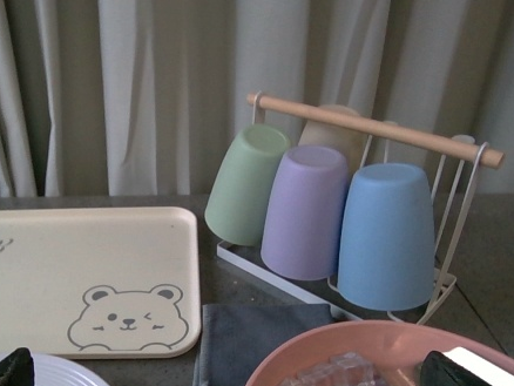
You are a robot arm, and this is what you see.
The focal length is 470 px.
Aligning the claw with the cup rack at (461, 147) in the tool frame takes 8.2 inches to the right and 1.5 inches down.
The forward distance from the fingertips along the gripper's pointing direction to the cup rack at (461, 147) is 11.4 inches.
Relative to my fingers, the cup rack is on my right.
